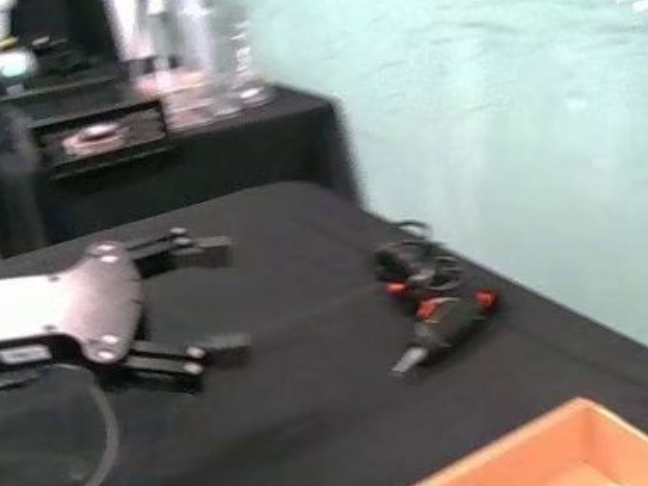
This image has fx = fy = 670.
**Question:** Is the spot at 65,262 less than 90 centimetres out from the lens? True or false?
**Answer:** True

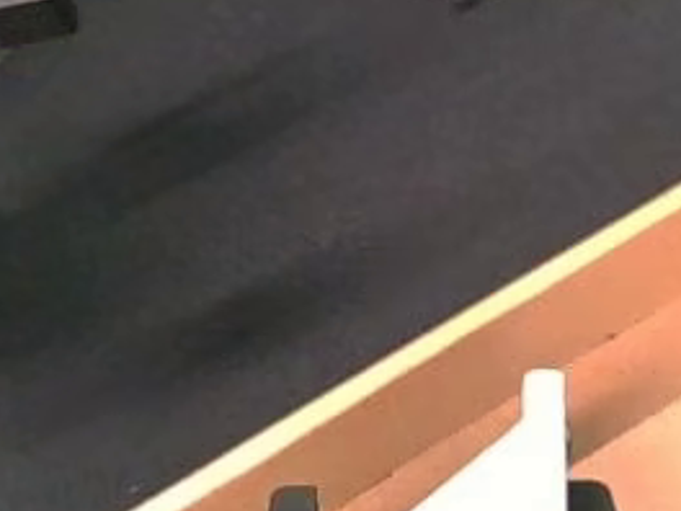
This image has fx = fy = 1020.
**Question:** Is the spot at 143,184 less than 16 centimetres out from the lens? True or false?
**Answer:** False

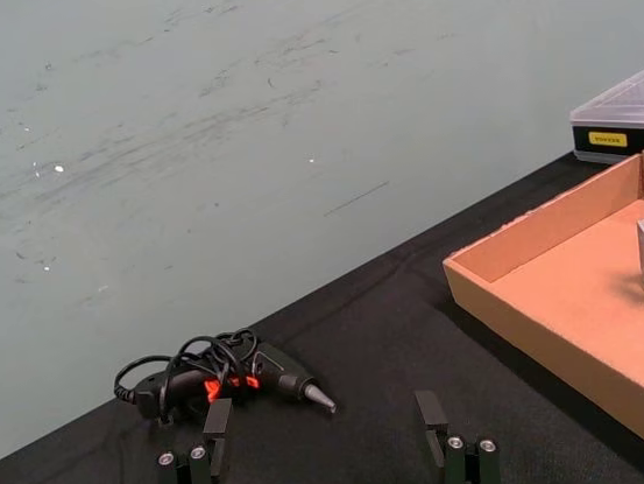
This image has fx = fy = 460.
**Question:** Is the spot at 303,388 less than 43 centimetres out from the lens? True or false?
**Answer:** True

